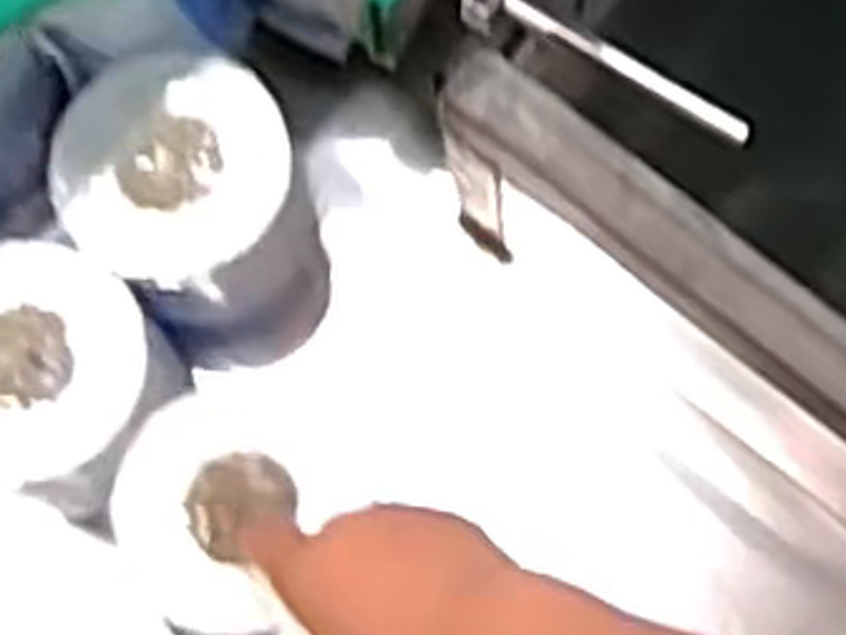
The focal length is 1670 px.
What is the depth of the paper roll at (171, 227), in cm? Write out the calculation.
Edges: (192, 53), (192, 361)
Actual span ≈ 13.6 cm
Apparent span = 361 - 53 = 308 px
Depth = focal length * actual span / apparent span = 1670 * 13.6 / 308 = 73.7 cm
